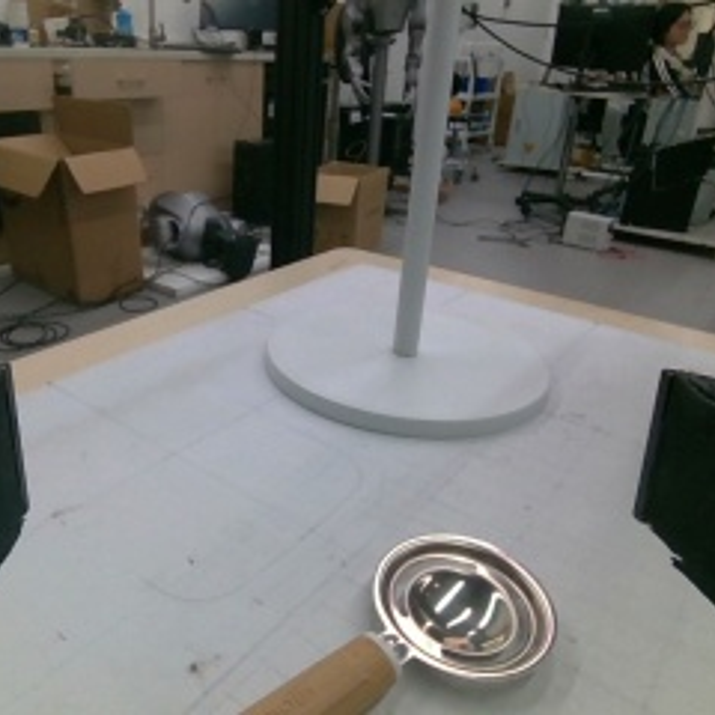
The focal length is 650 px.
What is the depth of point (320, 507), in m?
0.339
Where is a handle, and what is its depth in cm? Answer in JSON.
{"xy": [347, 680], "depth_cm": 22.5}
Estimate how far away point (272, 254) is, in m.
1.580
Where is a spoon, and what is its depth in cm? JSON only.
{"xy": [460, 603], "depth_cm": 27.7}
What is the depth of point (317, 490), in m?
0.352
